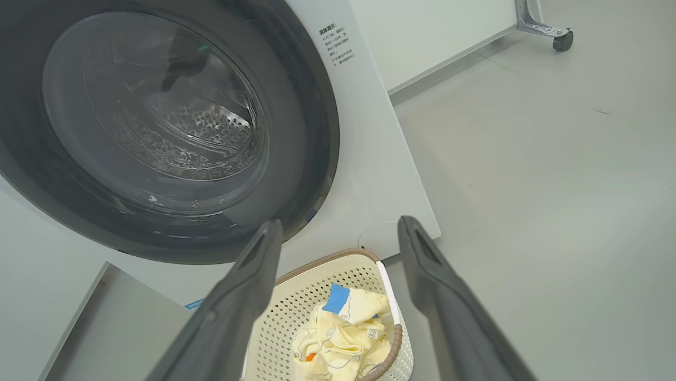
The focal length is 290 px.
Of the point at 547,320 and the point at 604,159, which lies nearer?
the point at 547,320

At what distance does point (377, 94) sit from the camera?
0.399 meters

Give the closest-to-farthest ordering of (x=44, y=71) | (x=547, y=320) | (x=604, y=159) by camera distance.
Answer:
(x=44, y=71)
(x=547, y=320)
(x=604, y=159)

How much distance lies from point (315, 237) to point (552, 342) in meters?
0.408

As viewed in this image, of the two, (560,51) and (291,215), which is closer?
(291,215)

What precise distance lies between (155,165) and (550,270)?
0.687 metres

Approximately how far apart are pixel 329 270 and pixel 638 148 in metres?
0.663

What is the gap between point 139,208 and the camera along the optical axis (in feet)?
1.554

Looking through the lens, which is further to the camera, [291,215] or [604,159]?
[604,159]

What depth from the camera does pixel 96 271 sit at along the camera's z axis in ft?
3.769

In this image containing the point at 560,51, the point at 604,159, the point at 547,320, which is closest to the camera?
the point at 547,320

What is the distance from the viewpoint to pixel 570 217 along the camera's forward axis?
0.535m

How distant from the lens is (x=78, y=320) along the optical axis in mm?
1114

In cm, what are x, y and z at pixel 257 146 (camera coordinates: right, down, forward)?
(-12.5, -6.8, 45.6)

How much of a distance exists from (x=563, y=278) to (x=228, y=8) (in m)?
0.608

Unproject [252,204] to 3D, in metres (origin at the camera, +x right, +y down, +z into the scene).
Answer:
(-0.137, 0.022, 0.467)

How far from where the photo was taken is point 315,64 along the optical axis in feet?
1.080

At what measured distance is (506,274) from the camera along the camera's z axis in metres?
0.519

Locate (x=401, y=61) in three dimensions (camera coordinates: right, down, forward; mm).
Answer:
(219, -447, 1014)

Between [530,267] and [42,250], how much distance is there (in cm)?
147.2

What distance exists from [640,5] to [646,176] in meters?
0.745

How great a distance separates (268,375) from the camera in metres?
0.519

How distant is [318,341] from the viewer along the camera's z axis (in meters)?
0.481
